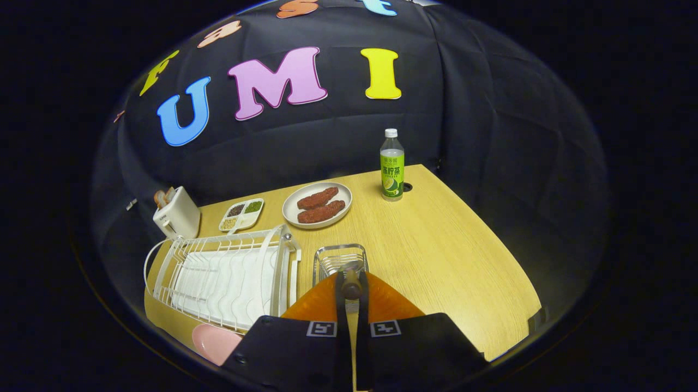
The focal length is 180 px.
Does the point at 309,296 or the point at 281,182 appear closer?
the point at 309,296

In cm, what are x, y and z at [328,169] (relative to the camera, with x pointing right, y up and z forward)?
(-10.1, 15.7, 71.2)

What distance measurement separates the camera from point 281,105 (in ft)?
1.715

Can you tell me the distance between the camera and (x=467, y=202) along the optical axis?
0.762 metres

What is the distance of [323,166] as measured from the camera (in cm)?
69.8

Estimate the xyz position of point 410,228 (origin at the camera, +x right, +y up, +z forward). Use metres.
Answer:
(0.123, -0.064, 0.368)

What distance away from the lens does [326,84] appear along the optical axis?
1.680 feet

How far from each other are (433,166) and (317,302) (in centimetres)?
91.4

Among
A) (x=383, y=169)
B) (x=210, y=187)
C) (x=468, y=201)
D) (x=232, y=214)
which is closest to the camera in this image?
(x=383, y=169)

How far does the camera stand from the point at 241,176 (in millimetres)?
629

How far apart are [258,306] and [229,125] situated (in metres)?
0.685

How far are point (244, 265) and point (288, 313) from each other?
325 millimetres

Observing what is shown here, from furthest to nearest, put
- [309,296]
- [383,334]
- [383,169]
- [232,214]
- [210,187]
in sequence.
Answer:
[210,187], [232,214], [383,169], [309,296], [383,334]

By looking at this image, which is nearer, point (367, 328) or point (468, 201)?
point (367, 328)

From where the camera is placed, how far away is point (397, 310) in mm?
81

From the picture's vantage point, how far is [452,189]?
83.1 cm

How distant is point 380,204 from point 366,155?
0.345 metres

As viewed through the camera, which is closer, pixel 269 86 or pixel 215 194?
pixel 269 86

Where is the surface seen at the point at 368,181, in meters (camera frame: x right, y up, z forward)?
(0.051, 0.082, 0.573)

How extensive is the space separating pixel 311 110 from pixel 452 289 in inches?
28.42

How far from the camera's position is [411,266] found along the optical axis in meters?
0.287

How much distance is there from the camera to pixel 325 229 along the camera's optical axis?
0.406m

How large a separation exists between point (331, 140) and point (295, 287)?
1.925ft
